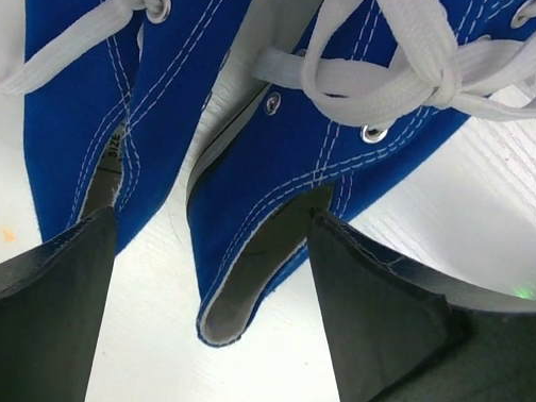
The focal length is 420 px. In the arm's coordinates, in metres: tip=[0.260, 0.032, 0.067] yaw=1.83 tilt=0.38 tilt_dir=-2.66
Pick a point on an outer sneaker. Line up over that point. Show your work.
Outer sneaker: pixel (415, 52)
Spot straight below the gripper: (213, 195)
Gap right in the picture: about 0.049 m
Gap up in the picture: about 0.065 m
Picture right, in the arm's axes = (cos(yaw), sin(yaw)) = (cos(1.83), sin(1.83)) = (-0.256, 0.967)
Picture up, in the arm's axes = (-sin(yaw), cos(yaw)) = (-0.967, -0.256)
Move = gap right * picture right + gap up * picture up = 0.049 * (-0.256, 0.967) + 0.065 * (-0.967, -0.256) = (-0.075, 0.031) m
Target = tip + move = (0.260, 0.032) + (-0.075, 0.031) = (0.185, 0.063) m
Length of the move = sqrt((-0.075)^2 + 0.031^2) = 0.081 m
Lined up before the move (within 0.02 m)? 0.081 >= 0.02, so no
